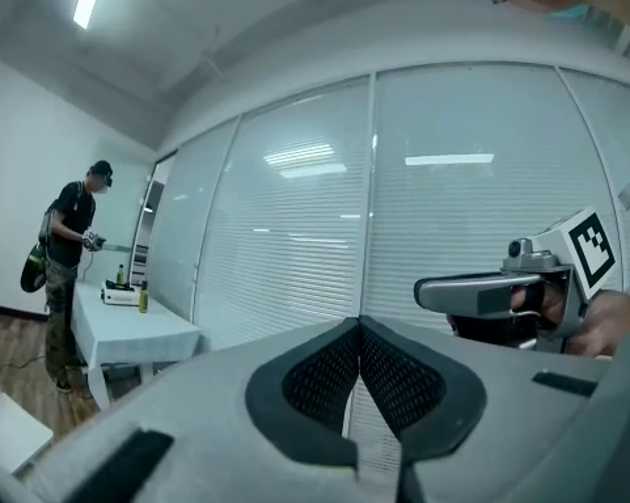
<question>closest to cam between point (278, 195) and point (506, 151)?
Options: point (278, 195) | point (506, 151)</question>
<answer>point (506, 151)</answer>
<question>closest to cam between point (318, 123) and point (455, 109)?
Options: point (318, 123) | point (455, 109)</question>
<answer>point (455, 109)</answer>
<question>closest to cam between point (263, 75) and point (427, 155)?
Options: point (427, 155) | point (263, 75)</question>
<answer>point (427, 155)</answer>
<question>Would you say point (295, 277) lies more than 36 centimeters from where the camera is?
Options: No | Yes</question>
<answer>Yes</answer>
